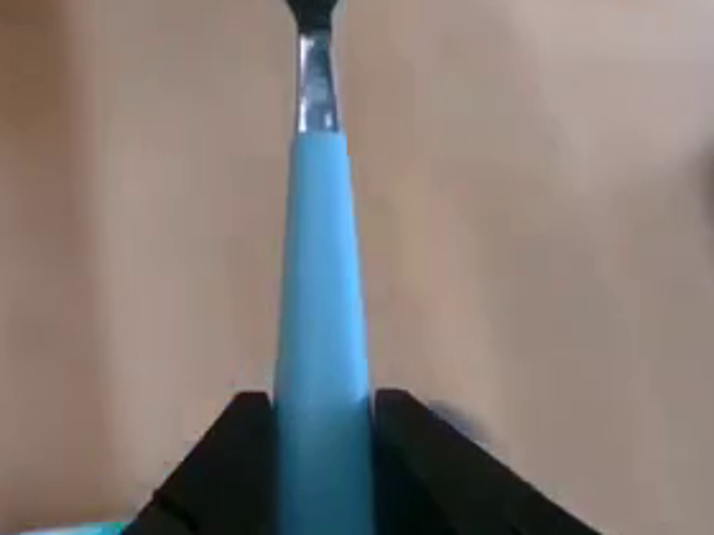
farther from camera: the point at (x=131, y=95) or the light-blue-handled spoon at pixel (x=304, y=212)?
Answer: the point at (x=131, y=95)
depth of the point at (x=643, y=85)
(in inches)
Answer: 10.9 inches
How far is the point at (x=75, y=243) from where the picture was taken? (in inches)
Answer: 7.9 inches
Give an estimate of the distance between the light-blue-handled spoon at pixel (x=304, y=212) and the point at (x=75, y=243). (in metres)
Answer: 0.108 metres
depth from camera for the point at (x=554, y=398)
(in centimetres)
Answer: 23.3 centimetres
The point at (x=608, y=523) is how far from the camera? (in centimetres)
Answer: 22.7 centimetres
